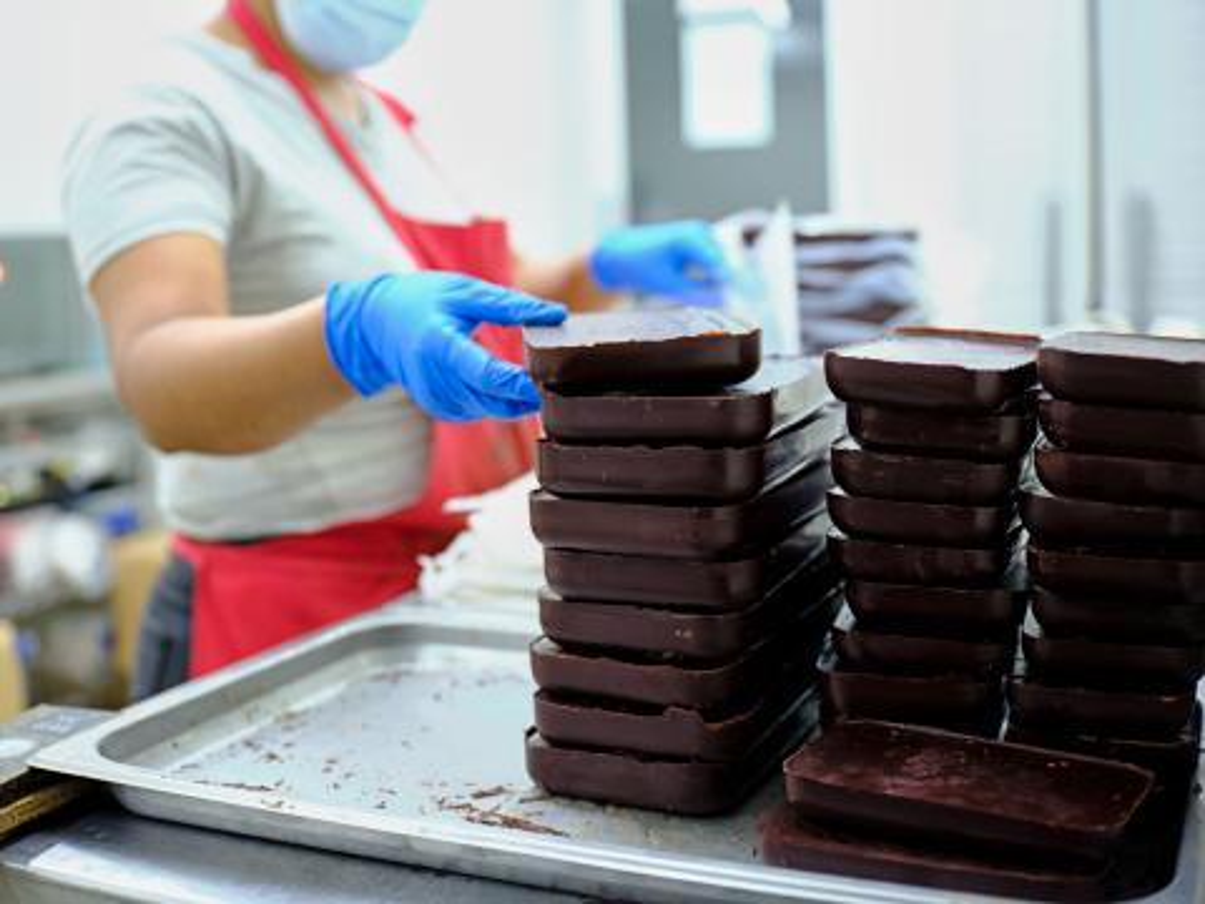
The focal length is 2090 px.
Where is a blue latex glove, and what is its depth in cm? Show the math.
Pixel: (433, 342)
Endpoints: (327, 317), (530, 377)
Span in pixels = √((530 − 327)² + (377 − 317)²) = 212 px
True span ≈ 15.6 cm
Depth = focal length × true span ÷ span in pixels = 2090 × 15.6 ÷ 212 = 153.8 cm
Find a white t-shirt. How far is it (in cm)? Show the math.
Pixel: (274, 264)
Endpoints: (189, 38), (340, 521)
Span in pixels = √((340 − 189)² + (521 − 38)²) = 506 px
True span ≈ 45.3 cm
Depth = focal length × true span ÷ span in pixels = 2090 × 45.3 ÷ 506 = 187.1 cm
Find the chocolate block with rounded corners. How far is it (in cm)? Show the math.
Pixel: (965, 789)
Endpoints: (784, 769), (1138, 809)
Span in pixels = √((1138 − 784)² + (809 − 769)²) = 356 px
True span ≈ 20.9 cm
Depth = focal length × true span ÷ span in pixels = 2090 × 20.9 ÷ 356 = 122.7 cm
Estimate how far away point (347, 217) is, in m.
1.884
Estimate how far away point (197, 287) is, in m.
1.716
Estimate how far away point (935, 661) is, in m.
1.315
